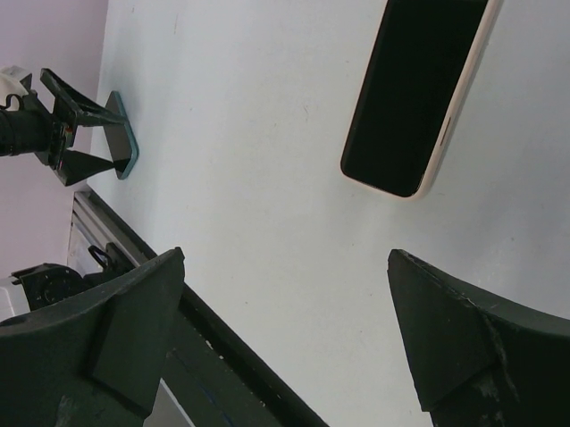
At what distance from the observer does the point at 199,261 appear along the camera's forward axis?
1.450ft

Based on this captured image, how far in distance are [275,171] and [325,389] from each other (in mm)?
208

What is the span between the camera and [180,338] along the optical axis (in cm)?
47.1

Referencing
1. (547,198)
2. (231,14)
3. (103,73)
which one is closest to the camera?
(547,198)

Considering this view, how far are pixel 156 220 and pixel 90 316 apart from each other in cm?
45.7

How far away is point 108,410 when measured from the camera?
0.088 metres

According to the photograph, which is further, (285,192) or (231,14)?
(231,14)

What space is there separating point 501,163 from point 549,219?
0.042 meters

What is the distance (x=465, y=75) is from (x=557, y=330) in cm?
20.4

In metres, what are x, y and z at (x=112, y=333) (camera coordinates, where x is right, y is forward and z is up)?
(-0.044, 0.089, -0.031)

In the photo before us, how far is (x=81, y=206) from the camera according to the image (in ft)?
2.377

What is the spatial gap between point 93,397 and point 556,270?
231 mm

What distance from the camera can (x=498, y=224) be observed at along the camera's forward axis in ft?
0.707

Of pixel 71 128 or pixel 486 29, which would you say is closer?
pixel 486 29

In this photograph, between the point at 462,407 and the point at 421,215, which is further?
the point at 421,215

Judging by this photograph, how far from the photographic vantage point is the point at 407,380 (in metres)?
0.258

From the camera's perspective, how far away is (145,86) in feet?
1.734

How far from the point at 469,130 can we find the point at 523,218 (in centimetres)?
6.4

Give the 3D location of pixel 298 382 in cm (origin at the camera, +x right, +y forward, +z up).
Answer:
(1.3, 33.3, -16.3)

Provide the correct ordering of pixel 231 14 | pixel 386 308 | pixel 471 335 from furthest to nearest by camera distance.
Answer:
pixel 231 14
pixel 386 308
pixel 471 335

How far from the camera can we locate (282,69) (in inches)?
13.25

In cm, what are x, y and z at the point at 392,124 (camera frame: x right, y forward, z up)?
(7.8, 25.2, 6.4)

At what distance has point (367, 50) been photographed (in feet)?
0.902
